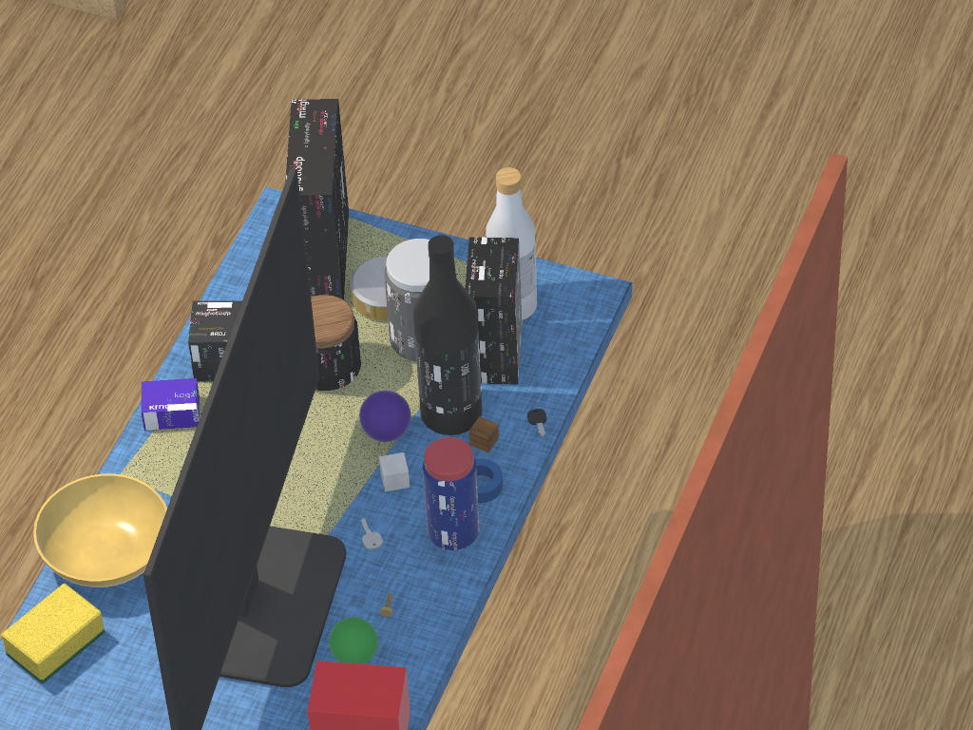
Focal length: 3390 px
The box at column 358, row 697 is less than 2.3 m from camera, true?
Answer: No
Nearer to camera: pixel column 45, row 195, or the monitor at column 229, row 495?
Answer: The monitor at column 229, row 495
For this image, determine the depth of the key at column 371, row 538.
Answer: 4.03 m
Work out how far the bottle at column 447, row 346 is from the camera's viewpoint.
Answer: 4.01 m
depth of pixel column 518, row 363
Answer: 4.17 m
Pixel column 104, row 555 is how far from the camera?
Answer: 4.02 m
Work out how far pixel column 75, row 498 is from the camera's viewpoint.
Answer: 4.05 m
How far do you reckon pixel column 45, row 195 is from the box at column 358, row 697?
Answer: 2.15 m
